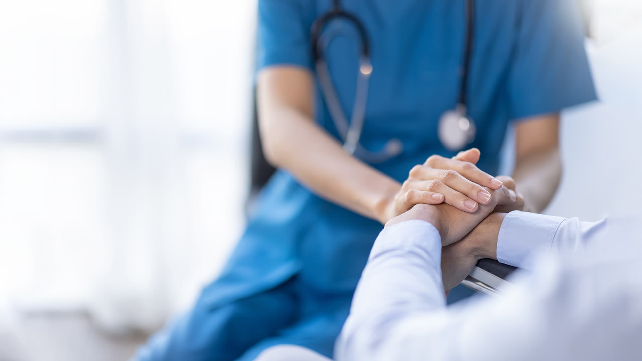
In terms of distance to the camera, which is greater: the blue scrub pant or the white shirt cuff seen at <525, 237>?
The blue scrub pant is more distant.
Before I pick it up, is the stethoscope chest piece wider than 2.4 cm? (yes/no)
yes
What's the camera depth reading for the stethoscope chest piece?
Looks like 103.8 cm.
